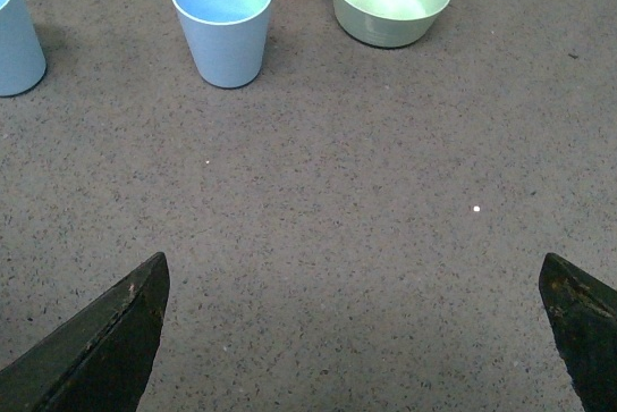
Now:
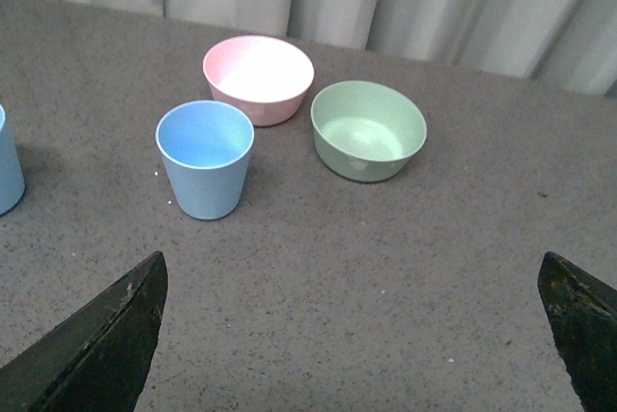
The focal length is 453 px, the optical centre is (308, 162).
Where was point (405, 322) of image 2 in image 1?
[431, 176]
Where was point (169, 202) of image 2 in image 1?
[190, 73]
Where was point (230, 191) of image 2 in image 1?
[251, 55]
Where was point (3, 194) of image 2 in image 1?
[26, 67]
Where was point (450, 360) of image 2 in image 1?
[476, 208]
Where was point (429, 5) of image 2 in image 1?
out of view
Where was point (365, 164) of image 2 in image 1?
[387, 28]
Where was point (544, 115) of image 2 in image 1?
out of view
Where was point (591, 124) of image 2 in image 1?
out of view
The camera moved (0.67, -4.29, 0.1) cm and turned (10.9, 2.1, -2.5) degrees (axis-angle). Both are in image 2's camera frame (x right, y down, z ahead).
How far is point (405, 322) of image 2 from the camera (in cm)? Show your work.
Same point in image 1: (431, 176)
Lens distortion: small
With the camera's turn undone = (431, 176) rotated by (-10.9, -2.1, 2.5) degrees = (414, 268)
Shift in y = 268 - 322 = -54 px
Pixels from centre = 268 - 162 = 106 px
Depth = (focal length × move down - pixels from centre × move ahead) / shift = (453 × (-4.29) - 106 × 0.1) / (-54) = (-1943.37 - 10.6) / (-54) = -1953.97 / (-54) = 36.2 cm
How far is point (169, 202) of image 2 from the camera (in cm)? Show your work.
Same point in image 1: (190, 73)
Lens distortion: small
With the camera's turn undone = (190, 73) rotated by (-10.9, -2.1, 2.5) degrees = (177, 154)
Shift in y = 154 - 202 = -48 px
Pixels from centre = 154 - 162 = -8 px
Depth = (focal length × move down - pixels from centre × move ahead) / shift = (453 × (-4.29) - (-8) × 0.1) / (-48) = (-1943.37 - (-0.8)) / (-48) = -1942.57 / (-48) = 40.5 cm
